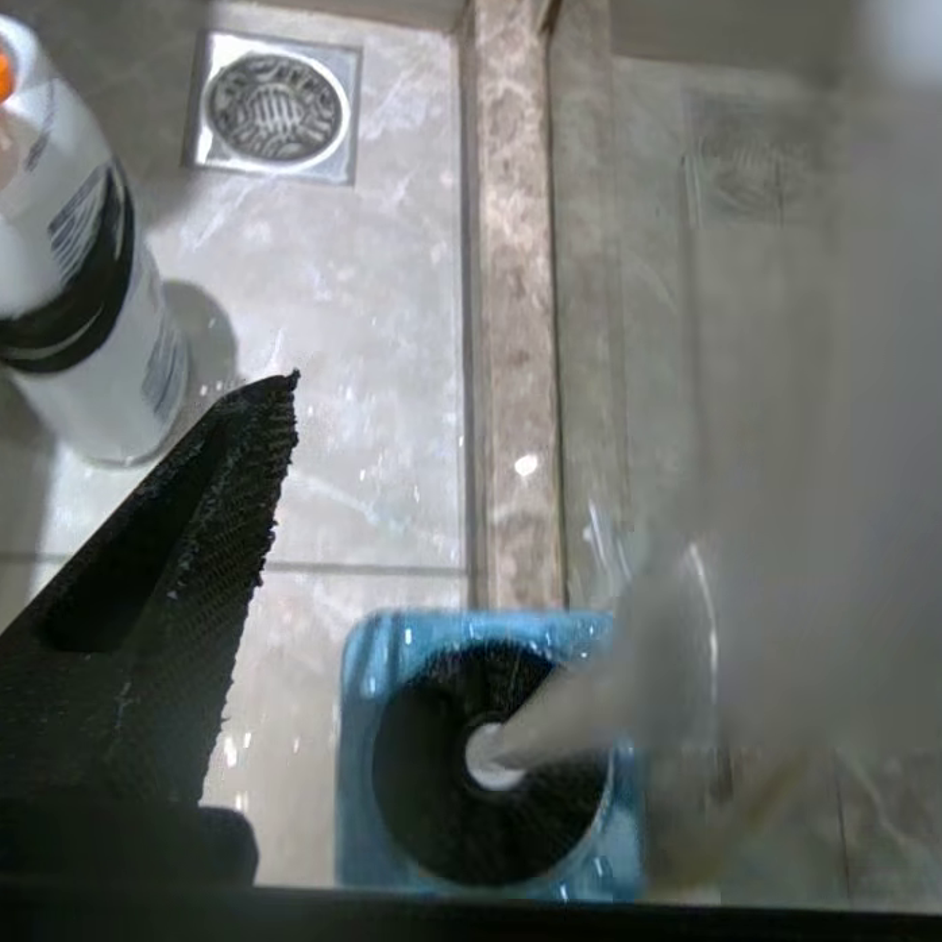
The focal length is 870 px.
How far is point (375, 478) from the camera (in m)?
0.491
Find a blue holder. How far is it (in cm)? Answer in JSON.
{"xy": [400, 640], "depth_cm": 29.6}
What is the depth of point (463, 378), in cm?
51.9
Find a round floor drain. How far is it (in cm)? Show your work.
Pixel: (273, 96)
Endpoints: (209, 109), (343, 109)
Apparent size = 343 - 209 = 134 px
True size ≈ 8.1 cm
Depth = focal length * true size / apparent size = 870 * 8.1 / 134 = 52.6 cm
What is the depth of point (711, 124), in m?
0.592
